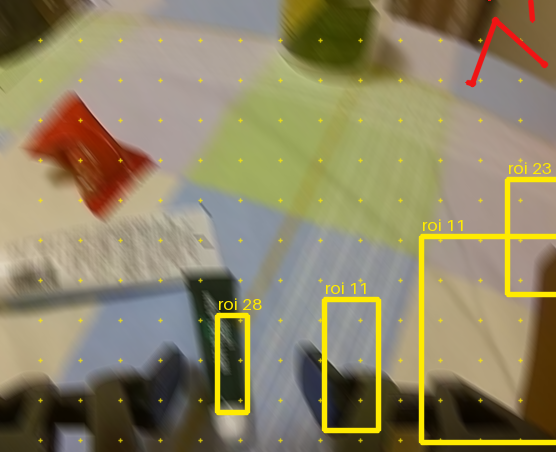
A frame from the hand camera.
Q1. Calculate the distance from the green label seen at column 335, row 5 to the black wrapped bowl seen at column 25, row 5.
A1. 283 mm

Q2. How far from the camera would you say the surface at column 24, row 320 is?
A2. 173 mm

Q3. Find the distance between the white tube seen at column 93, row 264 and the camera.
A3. 178 mm

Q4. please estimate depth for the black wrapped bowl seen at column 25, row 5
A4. 280 mm

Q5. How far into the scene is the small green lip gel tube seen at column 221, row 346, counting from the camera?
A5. 168 mm

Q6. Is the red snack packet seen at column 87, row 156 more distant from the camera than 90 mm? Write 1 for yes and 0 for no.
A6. 1

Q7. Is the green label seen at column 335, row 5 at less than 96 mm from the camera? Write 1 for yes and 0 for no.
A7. 0

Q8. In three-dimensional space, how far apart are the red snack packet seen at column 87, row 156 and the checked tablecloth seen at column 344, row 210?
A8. 148 mm

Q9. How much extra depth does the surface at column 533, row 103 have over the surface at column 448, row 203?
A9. 81 mm

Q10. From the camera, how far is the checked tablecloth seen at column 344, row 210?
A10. 225 mm

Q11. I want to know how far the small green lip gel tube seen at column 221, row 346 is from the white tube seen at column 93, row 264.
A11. 74 mm

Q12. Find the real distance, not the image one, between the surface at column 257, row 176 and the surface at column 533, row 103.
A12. 290 mm

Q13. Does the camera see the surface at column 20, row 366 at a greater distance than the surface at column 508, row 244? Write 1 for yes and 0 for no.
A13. 0

